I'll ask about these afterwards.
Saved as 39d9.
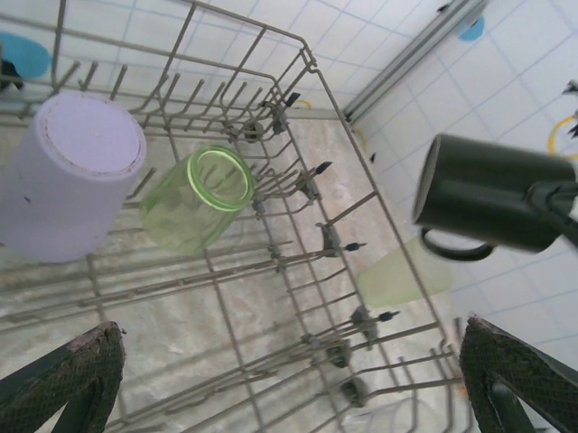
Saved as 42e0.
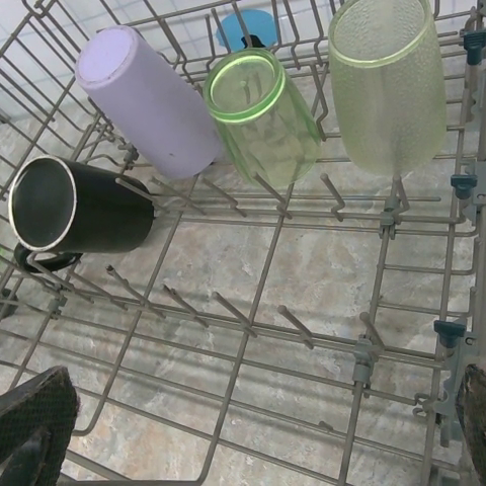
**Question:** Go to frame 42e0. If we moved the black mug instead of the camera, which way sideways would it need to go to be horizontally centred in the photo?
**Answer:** right

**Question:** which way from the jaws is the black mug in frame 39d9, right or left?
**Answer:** right

